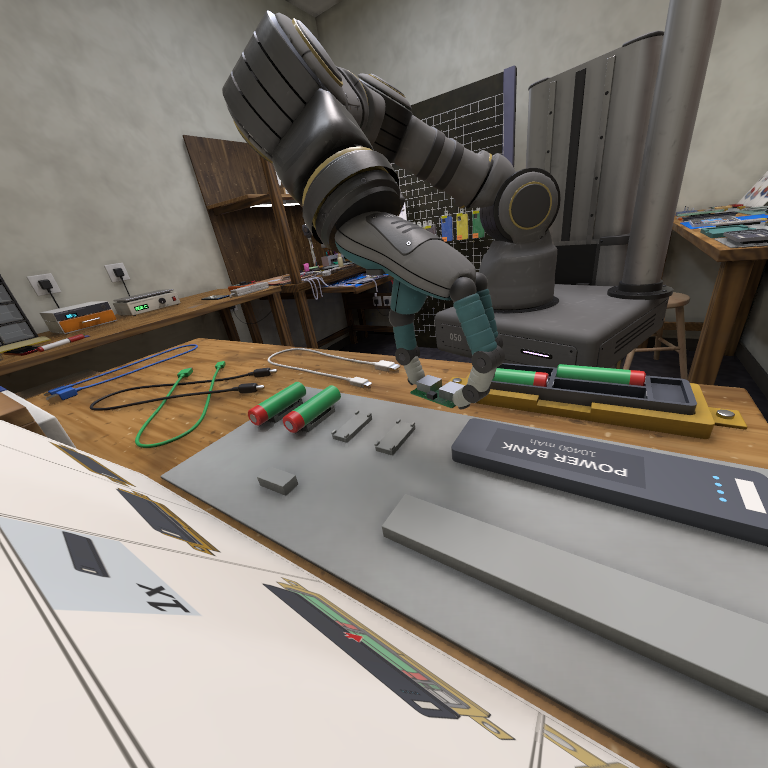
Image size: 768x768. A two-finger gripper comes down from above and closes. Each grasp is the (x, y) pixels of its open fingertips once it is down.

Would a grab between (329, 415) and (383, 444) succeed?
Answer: No

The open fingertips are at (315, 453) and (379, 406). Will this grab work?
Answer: Yes

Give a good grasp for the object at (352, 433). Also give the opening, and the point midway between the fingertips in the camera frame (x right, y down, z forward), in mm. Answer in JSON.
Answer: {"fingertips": [[321, 454], [380, 407]], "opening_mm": 81, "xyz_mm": [-28, 41, 300]}

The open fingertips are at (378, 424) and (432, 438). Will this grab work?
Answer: Yes

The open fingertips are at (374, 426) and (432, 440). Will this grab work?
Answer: Yes

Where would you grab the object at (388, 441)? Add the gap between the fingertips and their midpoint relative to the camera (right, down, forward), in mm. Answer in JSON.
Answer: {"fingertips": [[385, 471], [404, 413]], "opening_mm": 80, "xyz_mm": [10, 46, 276]}

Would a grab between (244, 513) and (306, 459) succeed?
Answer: Yes

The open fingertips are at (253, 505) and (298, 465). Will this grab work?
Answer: Yes

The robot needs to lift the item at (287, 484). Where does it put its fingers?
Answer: [[260, 501], [295, 469]]

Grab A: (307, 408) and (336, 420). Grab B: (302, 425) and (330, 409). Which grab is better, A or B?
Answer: A

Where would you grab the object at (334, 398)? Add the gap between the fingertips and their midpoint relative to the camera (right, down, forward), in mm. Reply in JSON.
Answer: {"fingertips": [[276, 439], [351, 398]], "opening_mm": 88, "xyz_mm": [-65, 32, 321]}

